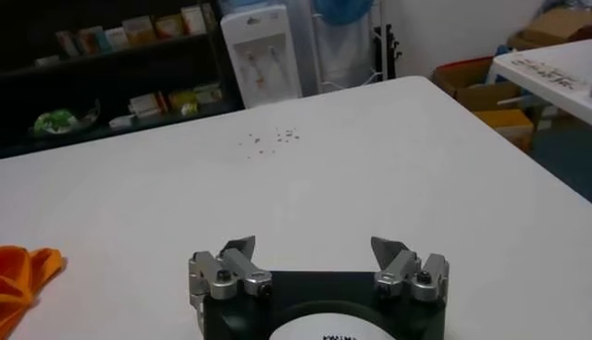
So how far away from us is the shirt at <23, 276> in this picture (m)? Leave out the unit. 0.327
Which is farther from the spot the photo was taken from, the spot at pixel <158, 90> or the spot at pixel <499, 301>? spot at pixel <158, 90>
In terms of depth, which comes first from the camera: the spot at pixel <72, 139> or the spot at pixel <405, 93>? spot at pixel <405, 93>
